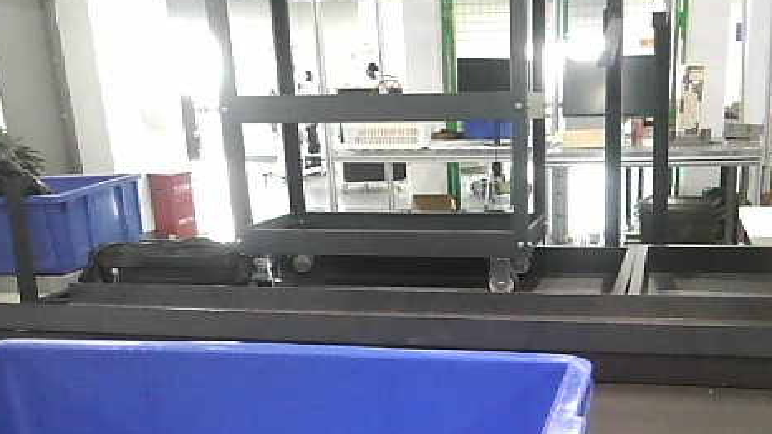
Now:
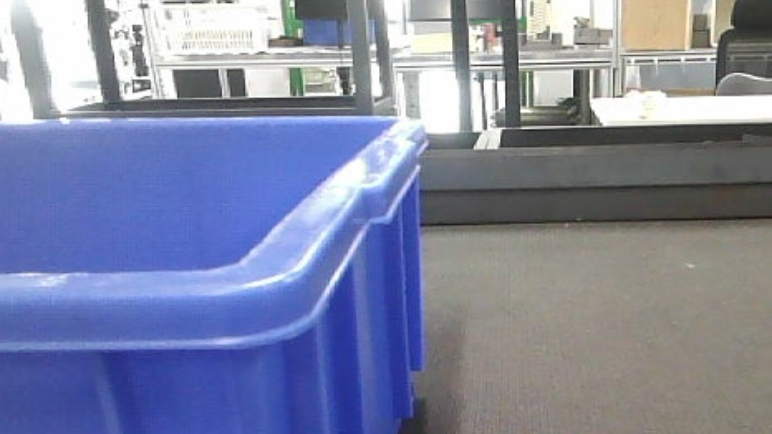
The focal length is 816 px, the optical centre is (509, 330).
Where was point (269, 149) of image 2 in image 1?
[459, 382]
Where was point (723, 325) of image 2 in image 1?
out of view
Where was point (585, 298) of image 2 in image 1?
out of view
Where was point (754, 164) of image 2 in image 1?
out of view
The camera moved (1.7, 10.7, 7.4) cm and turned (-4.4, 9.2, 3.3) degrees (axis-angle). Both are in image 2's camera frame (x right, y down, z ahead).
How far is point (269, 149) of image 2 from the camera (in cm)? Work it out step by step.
Same point in image 1: (459, 382)
Lens distortion: small
Corrected for the turn = (459, 382) rotated by (4.4, -9.2, -3.3) degrees = (327, 326)
Disparity in y = 326 - 149 = 177 px
Pixels from centre = 326 - 330 = -4 px
Depth = (focal length · move down - pixels from centre · move ahead) / disparity = (816 · 10.7 - (-4) · 7.4) / 177 = (8731.2 - (-29.6)) / 177 = 8760.8 / 177 = 49.5 cm
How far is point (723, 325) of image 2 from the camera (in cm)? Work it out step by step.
Same point in image 1: out of view, so can't triangulate
Depth ≈ 63.0 cm
